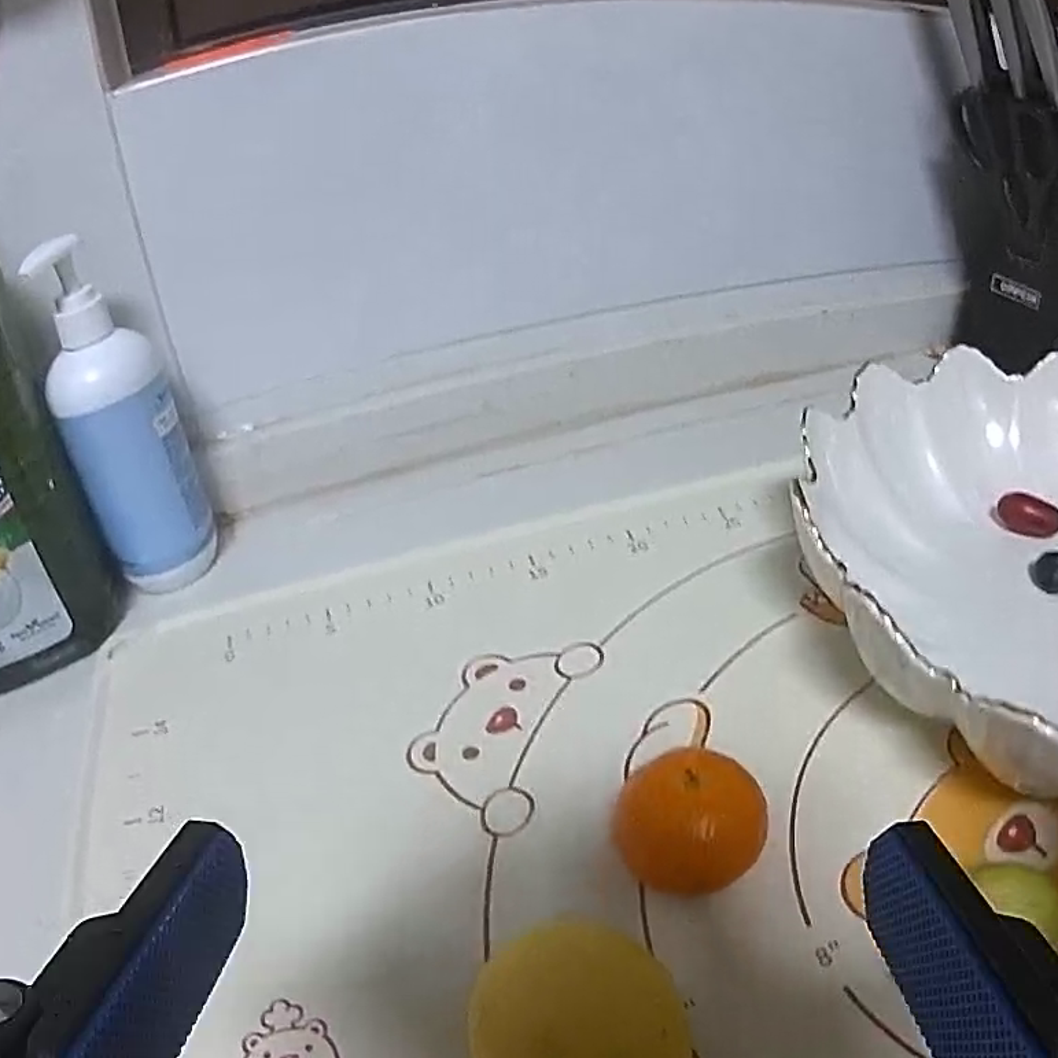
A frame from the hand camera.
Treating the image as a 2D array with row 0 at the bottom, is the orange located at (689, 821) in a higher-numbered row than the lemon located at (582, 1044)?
yes
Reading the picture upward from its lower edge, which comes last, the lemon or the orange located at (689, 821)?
the orange
